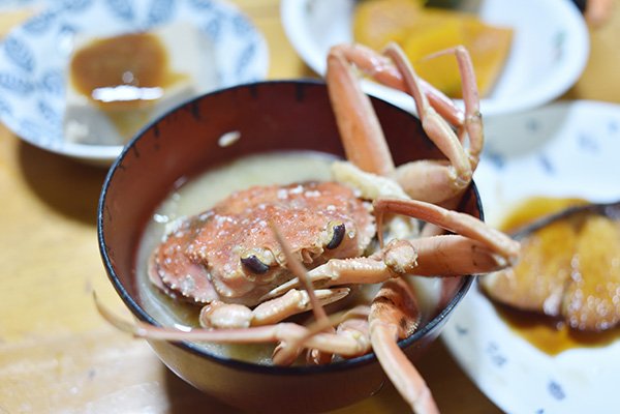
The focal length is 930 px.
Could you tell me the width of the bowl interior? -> About 13.2 cm
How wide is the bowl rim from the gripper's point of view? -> About 10.2 cm
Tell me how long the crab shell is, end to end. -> About 7.4 cm
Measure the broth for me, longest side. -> About 11.1 cm
